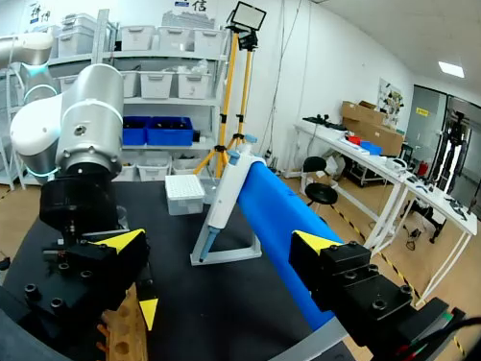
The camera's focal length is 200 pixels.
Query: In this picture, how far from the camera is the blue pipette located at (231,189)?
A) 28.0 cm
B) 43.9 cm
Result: A
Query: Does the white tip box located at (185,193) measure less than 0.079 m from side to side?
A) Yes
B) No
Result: B
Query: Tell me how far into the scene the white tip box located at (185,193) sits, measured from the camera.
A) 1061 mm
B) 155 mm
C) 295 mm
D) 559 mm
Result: D
